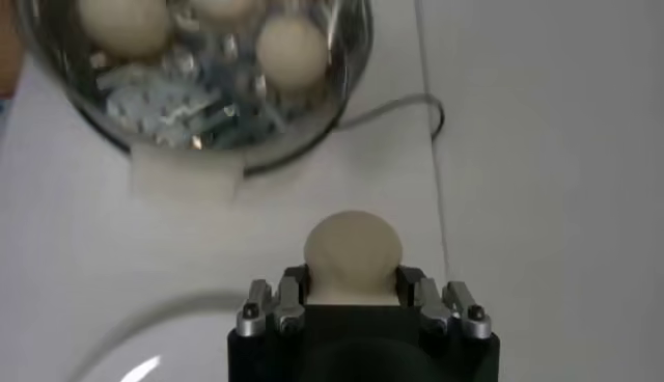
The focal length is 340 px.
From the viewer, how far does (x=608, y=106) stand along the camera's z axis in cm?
31.4

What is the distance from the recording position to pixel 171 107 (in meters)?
0.34

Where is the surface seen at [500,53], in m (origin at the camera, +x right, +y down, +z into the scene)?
(0.216, -0.182, 0.442)

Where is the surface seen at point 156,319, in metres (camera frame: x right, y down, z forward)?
(-0.216, 0.152, 0.404)

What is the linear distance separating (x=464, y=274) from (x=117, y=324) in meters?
0.45

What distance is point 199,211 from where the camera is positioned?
0.45 m

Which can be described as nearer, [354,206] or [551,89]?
[551,89]

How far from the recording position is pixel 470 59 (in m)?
0.50

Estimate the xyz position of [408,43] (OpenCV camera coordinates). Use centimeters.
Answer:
(13.5, -27.8, 63.1)

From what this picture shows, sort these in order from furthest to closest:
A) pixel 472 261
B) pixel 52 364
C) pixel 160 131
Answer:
1. pixel 472 261
2. pixel 52 364
3. pixel 160 131

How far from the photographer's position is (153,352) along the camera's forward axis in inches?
15.08

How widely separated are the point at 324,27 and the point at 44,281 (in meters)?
0.43

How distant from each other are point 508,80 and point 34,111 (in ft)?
2.01

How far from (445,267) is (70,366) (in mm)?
489

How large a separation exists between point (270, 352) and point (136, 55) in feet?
1.10

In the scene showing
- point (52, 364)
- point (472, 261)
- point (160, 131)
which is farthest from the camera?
point (472, 261)

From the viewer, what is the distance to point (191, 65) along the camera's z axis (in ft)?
1.15

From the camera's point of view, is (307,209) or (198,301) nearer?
(198,301)

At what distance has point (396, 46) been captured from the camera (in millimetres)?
620

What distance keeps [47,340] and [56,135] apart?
25.0 cm

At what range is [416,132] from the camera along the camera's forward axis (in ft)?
1.89

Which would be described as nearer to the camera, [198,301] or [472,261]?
[198,301]

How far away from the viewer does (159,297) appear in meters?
0.41
